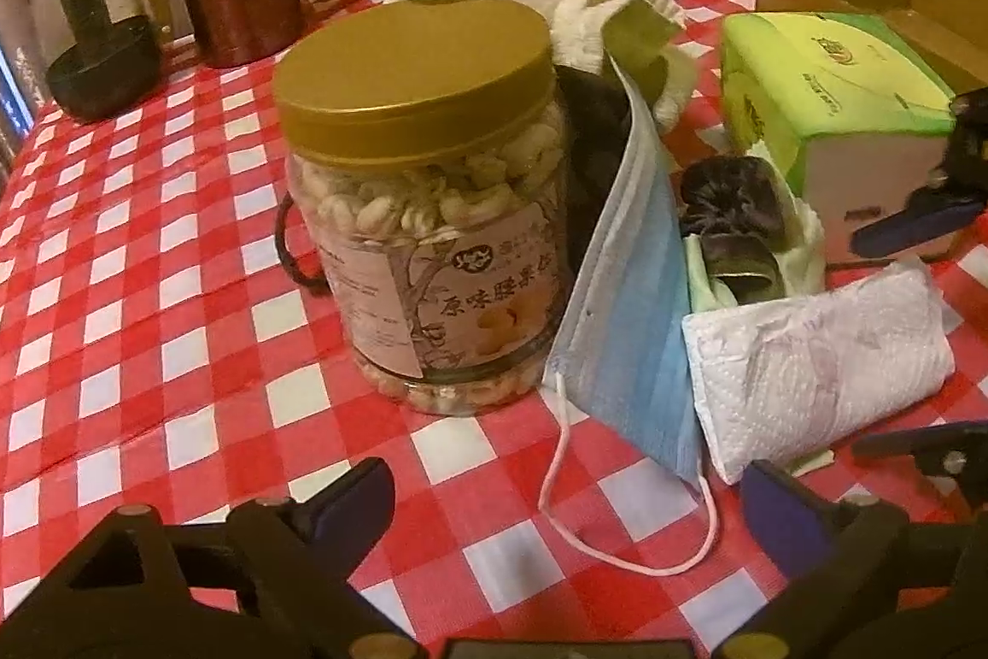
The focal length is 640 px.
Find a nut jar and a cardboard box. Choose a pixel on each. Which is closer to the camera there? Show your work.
Nut jar: pixel (418, 113), depth ~ 15.9 cm
Cardboard box: pixel (978, 36), depth ~ 44.2 cm
Depths: 15.9 < 44.2
Answer: nut jar
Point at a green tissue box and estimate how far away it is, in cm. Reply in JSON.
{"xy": [850, 113], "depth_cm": 22.8}
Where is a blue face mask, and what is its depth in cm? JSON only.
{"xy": [617, 360], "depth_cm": 18.4}
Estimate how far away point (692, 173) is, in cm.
25.8
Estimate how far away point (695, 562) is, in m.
0.20
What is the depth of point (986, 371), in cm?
23.7
